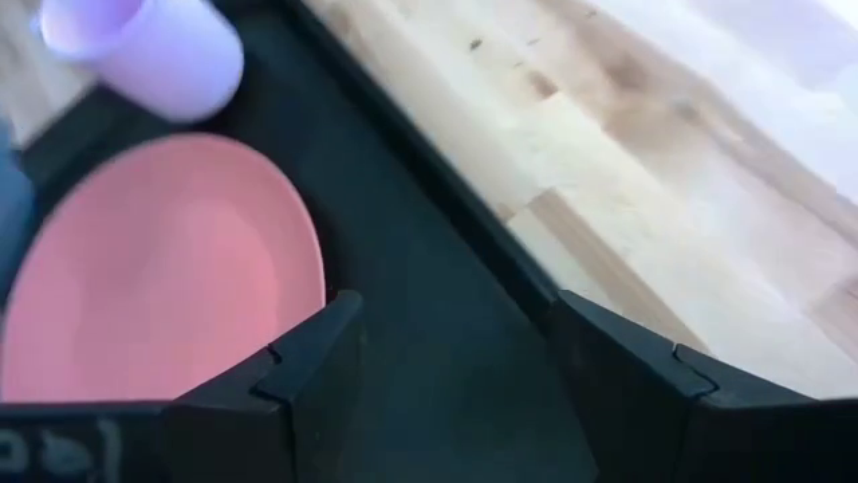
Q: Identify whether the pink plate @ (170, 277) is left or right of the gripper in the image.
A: Left!
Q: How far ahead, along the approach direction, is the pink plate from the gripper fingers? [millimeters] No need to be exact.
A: It's 177 mm.
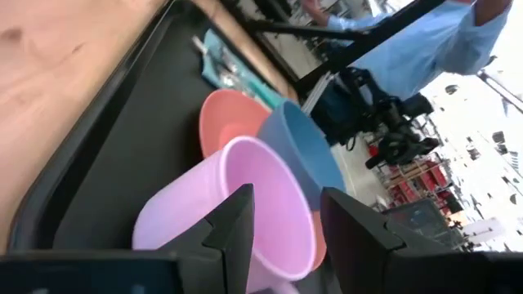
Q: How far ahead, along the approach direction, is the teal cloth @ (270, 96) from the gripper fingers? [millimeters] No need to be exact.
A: It's 399 mm.
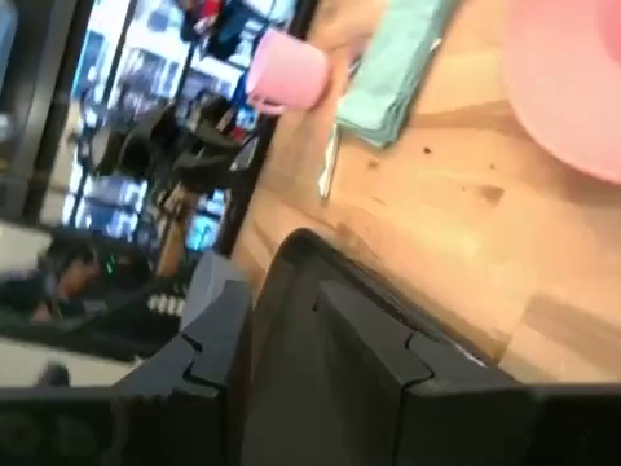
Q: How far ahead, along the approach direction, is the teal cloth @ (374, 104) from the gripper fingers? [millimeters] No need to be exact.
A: It's 302 mm.
